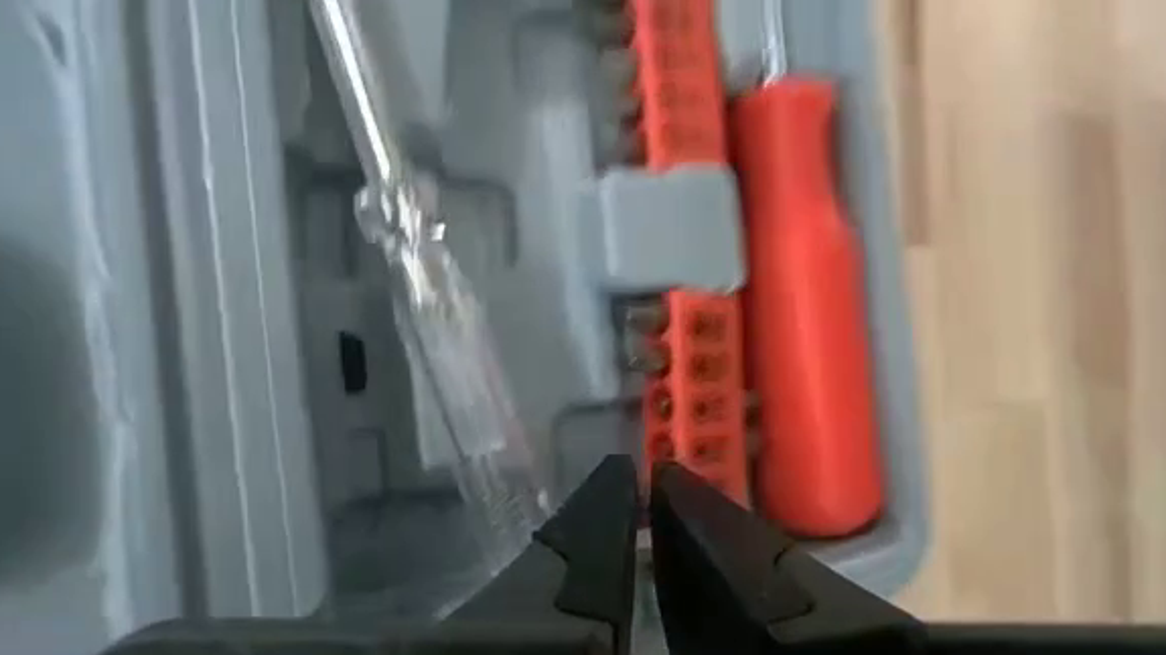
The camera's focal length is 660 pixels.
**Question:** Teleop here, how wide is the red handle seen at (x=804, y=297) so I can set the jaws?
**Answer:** 2.3 cm

